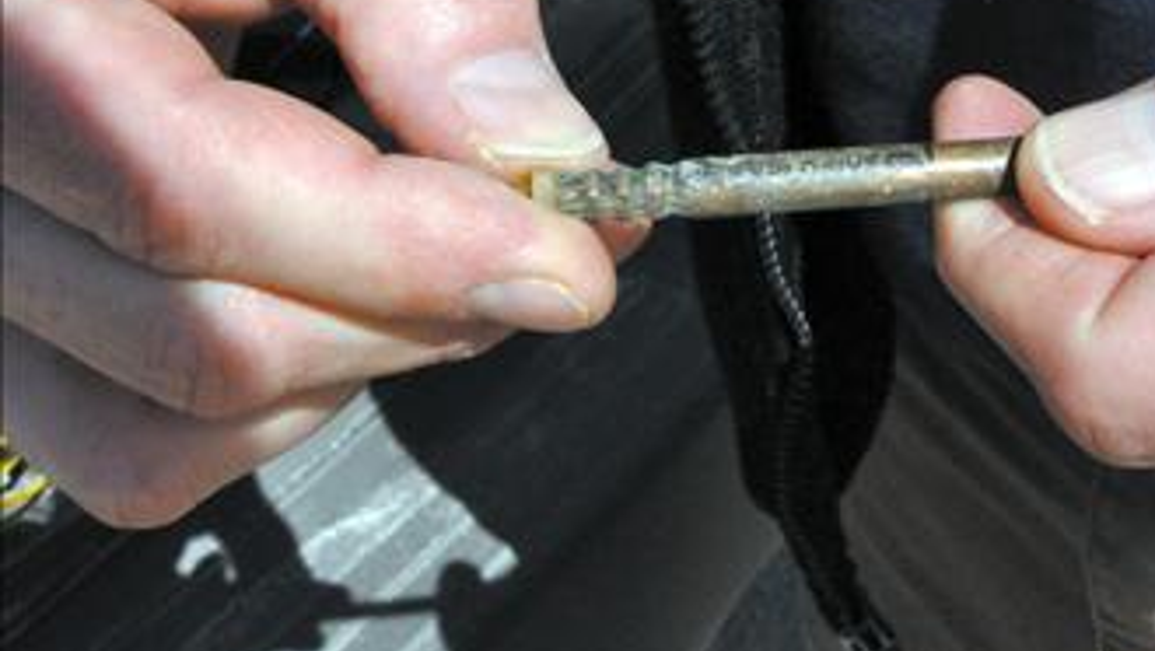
distance from camera to the cylindrical metal tube near (782, 180) in centimeters? Return JSON.
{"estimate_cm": 28}
Which of the two, the spot at pixel (852, 1) or the spot at pixel (995, 169), is further from the camera? Return JSON.
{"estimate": "spot at pixel (852, 1)"}
Distance of the spot at pixel (852, 1) relative to the cylindrical metal tube near (782, 180) in centimeters? Return JSON.
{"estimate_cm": 7}
what is distance of the spot at pixel (131, 75) to the camera
(in centimeters) Return JSON.
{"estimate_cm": 25}
i need the depth for the spot at pixel (1076, 159)
(in centimeters) Return JSON.
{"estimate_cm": 27}
